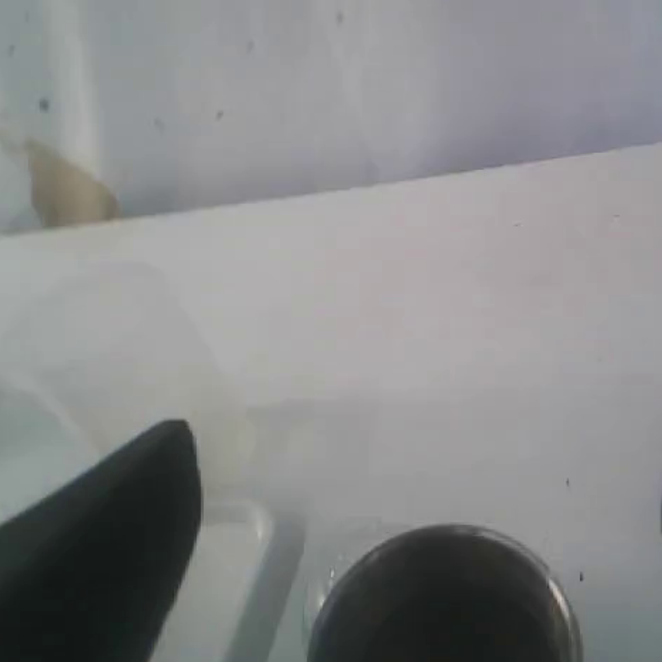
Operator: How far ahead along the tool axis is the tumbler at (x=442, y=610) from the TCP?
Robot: About 10.9cm, forward only.
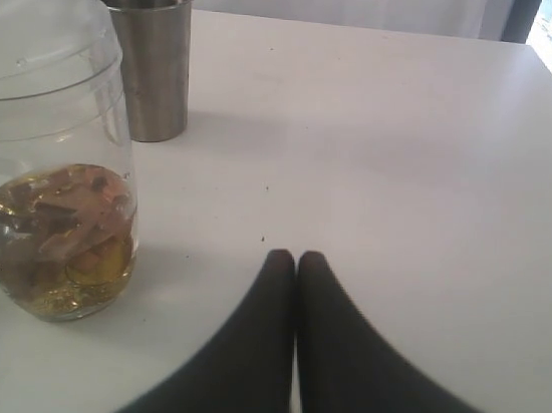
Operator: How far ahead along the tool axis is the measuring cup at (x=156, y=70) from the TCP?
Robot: About 30.0cm, forward only.
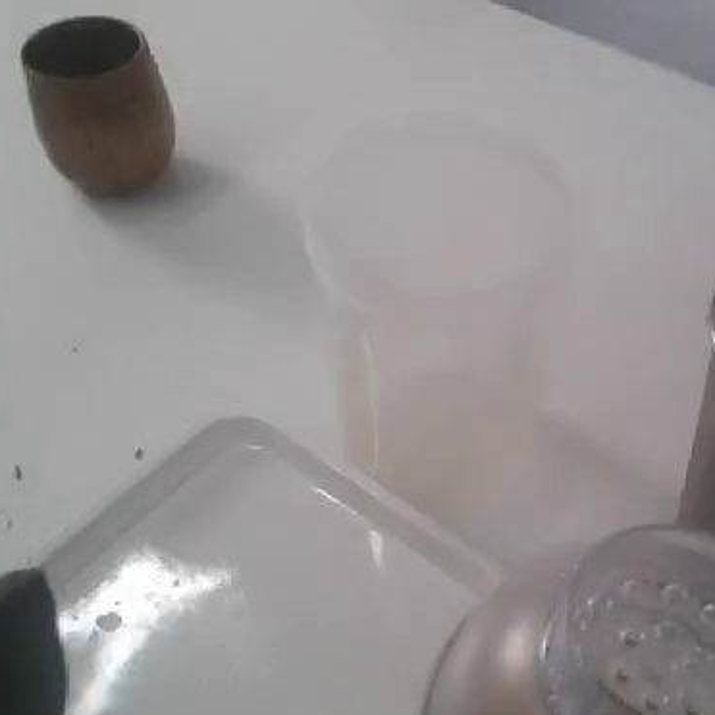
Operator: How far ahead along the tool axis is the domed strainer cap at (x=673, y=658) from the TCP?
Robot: About 4.4cm, forward only.
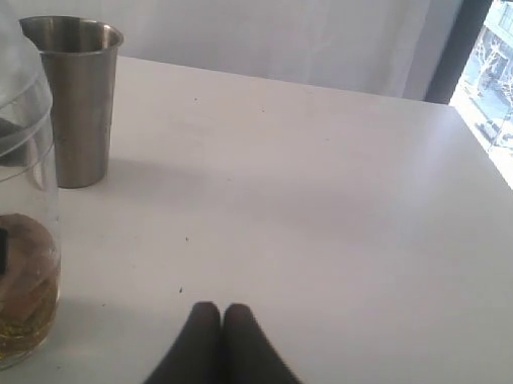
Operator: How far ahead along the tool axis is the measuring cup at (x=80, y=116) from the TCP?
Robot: About 30.1cm, forward only.
